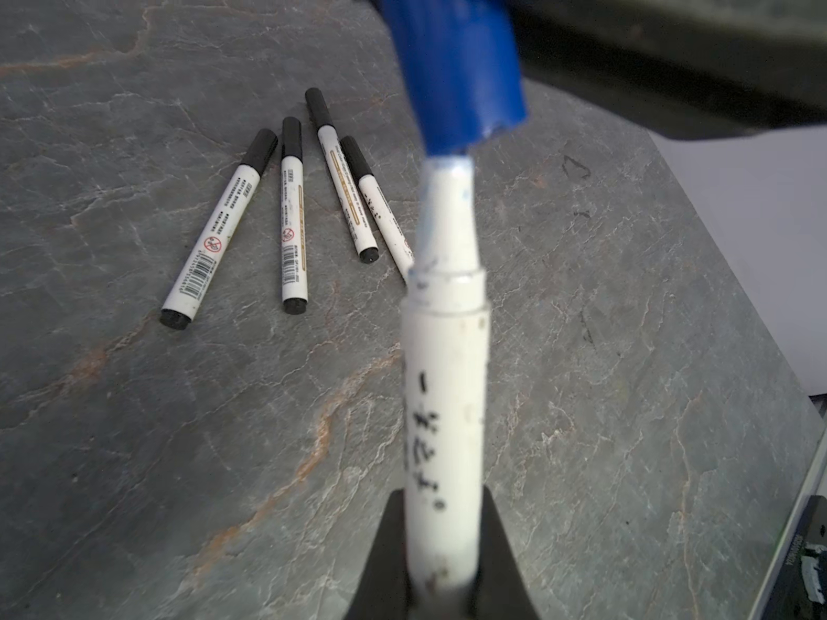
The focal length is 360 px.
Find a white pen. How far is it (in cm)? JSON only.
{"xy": [349, 198], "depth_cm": 25.0}
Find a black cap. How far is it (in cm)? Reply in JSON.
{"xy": [262, 147], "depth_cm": 23.4}
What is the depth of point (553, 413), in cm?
27.7
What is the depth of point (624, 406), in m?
0.31
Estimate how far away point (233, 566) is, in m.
0.16
